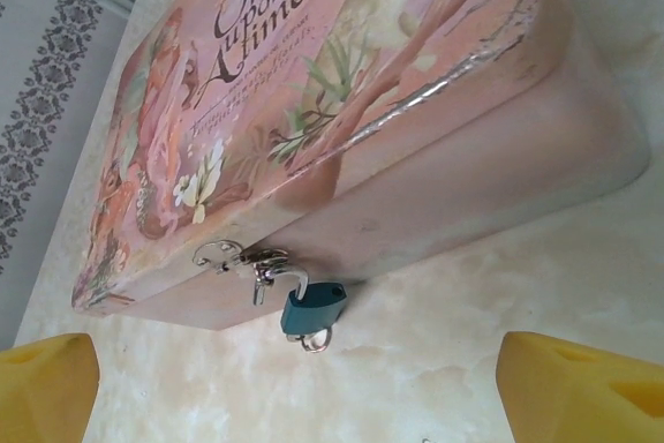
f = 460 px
left/right + up/down from the gripper axis to the pink tin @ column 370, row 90
Tell me briefly. 0.018 m to the right and 0.045 m up.
With 0.1 m more along my pointing direction, would I still be short of the padlock @ column 309, row 315? no
Determine if the end effector, advanced 0.054 m along its pointing direction, would still be short of the pink tin. no
What lateral offset do the fingertips have to make up to be aligned with the padlock @ column 309, row 315? Tell me briefly. Best guess: 0.006 m to the right.
